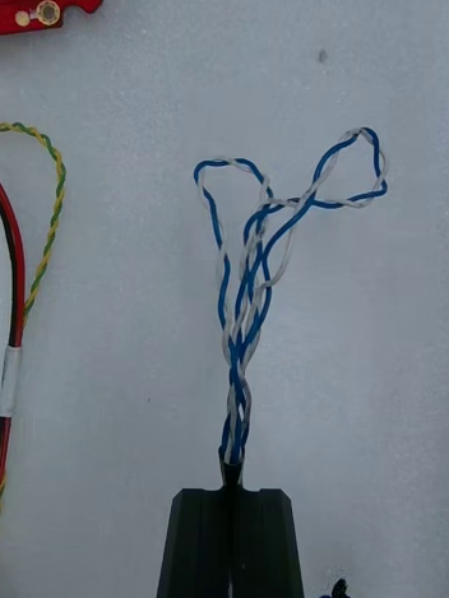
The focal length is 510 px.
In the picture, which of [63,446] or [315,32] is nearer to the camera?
[315,32]

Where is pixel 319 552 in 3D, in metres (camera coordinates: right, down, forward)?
(0.031, 0.081, 0.167)

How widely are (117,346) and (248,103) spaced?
0.263ft

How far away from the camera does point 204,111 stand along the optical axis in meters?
0.134

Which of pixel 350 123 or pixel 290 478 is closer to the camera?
pixel 350 123

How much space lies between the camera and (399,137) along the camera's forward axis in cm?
13.2

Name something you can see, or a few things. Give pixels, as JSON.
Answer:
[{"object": "blue-and-white cable", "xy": [258, 273]}]

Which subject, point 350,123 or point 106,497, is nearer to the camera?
point 350,123

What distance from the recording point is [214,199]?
5.51 inches

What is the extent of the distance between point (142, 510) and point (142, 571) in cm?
2.3

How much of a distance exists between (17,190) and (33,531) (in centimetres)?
11.2

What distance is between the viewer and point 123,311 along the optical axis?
5.95 inches

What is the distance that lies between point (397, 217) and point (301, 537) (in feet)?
0.346

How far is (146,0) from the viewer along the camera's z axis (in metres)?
0.128

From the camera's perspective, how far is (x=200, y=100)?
134 mm

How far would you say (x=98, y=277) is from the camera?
0.489 ft

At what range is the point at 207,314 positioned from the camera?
0.149 metres

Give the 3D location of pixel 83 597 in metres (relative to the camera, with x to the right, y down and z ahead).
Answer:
(-0.048, 0.101, 0.179)
